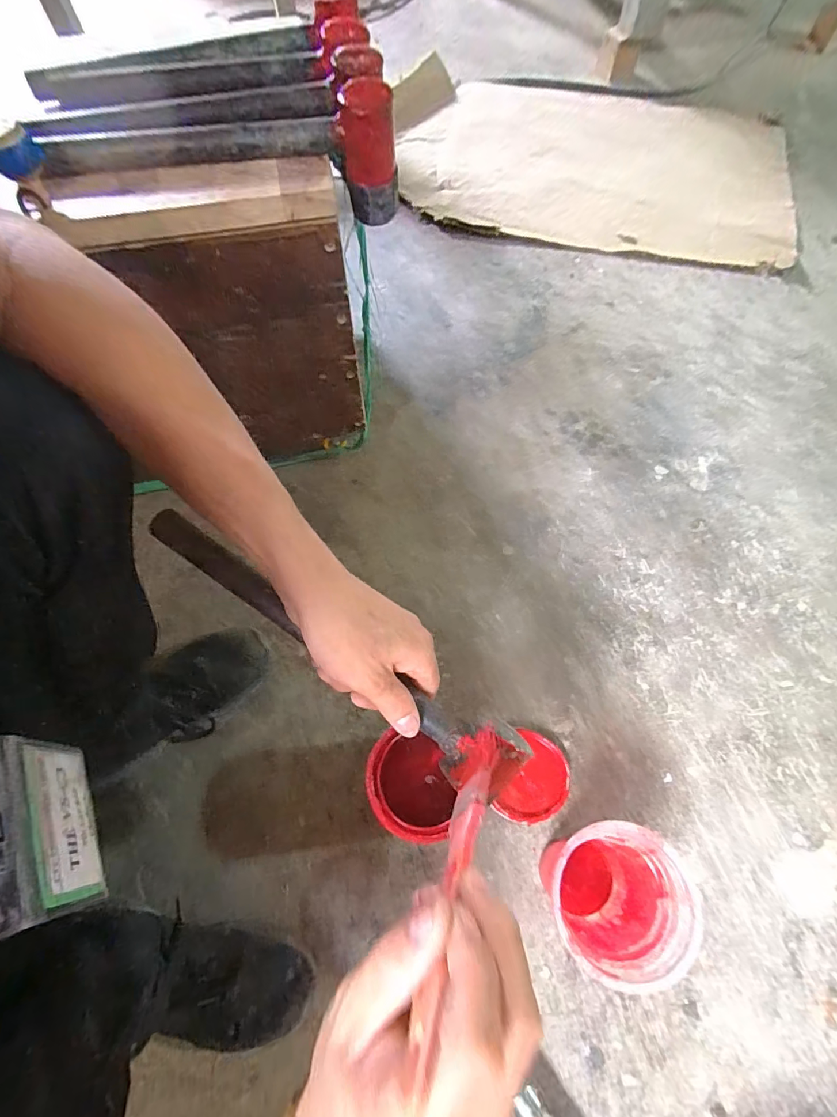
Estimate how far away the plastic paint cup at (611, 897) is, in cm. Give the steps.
Endpoints: (587, 825), (664, 989)
Physical span: about 16.7 cm
Apparent span = sqrt((664 - 587)^2 + (989 - 825)^2) = 181 px
Focal length: about 440 px
Depth = focal length * physical span / apparent span = 440 * 16.7 / 181 = 40.6 cm
